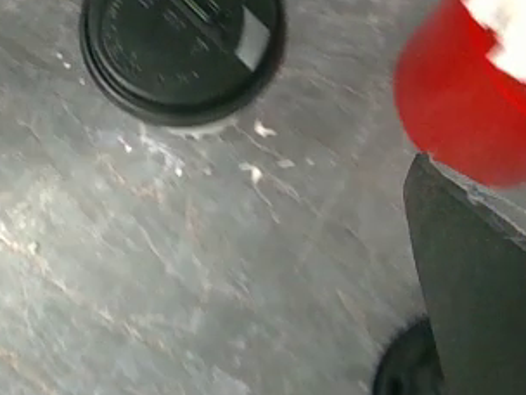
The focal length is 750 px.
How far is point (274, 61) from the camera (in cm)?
31.2
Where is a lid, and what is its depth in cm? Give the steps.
Location: (182, 21)
Edges: (80, 25), (284, 25)
Span in pixels = 284 - 80 = 204 px
True span ≈ 8.6 cm
Distance = focal length * true span / span in pixels = 750 * 8.6 / 204 = 31.6 cm
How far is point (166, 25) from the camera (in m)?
0.312
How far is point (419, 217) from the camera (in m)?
0.141
